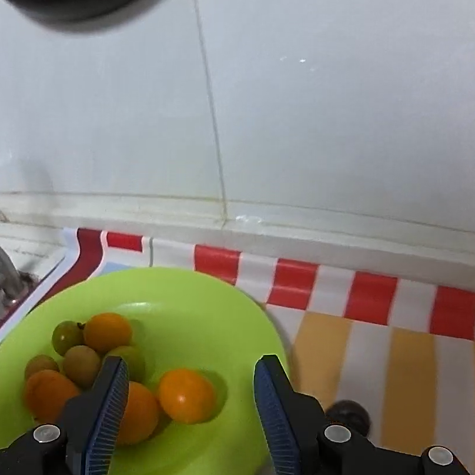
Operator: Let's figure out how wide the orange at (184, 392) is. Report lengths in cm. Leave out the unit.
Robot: 3.3
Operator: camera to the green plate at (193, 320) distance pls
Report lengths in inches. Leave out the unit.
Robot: 10.5
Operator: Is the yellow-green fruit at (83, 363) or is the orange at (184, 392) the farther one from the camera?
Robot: yellow-green fruit
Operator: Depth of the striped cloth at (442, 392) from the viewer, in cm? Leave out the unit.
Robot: 18.8
